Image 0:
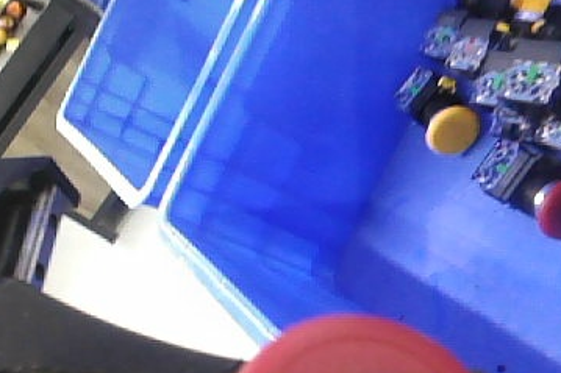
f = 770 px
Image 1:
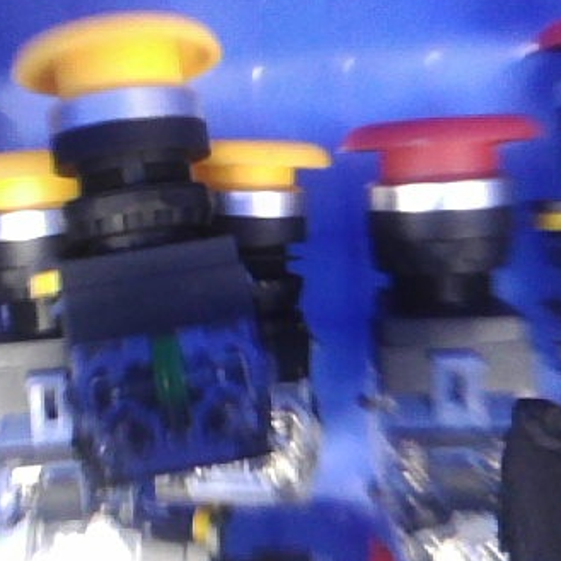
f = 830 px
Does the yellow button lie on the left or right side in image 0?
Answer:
right
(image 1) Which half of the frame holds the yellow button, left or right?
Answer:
left
